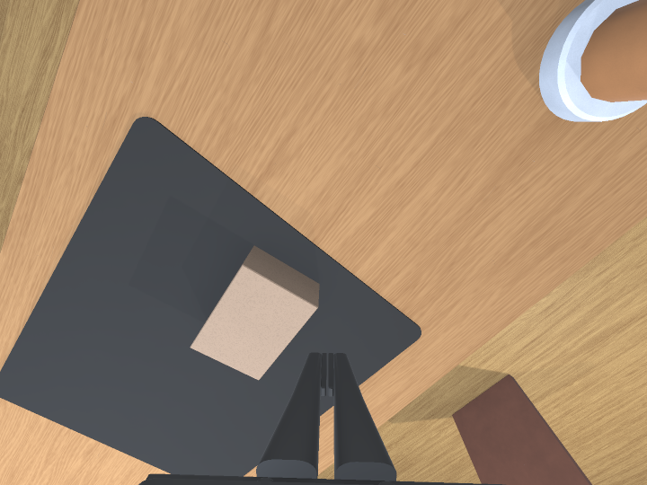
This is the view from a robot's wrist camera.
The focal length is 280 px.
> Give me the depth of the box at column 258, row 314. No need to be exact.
27 centimeters
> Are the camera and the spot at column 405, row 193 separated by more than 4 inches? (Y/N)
Y
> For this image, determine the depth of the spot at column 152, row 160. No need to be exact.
25 centimeters
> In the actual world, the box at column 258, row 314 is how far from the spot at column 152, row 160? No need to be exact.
17 centimeters
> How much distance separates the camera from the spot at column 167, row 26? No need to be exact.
22 centimeters
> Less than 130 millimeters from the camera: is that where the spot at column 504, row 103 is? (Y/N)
N
